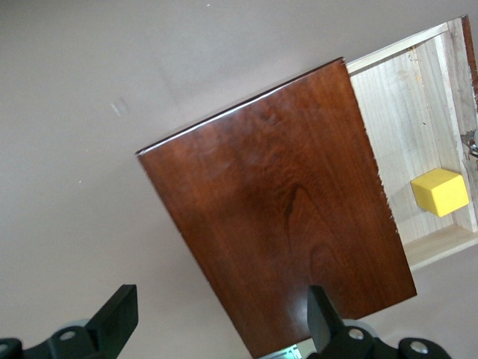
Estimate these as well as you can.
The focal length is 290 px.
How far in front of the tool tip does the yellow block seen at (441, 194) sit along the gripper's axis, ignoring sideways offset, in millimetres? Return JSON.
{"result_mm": 250}

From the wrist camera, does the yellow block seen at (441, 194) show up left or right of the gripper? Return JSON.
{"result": "right"}

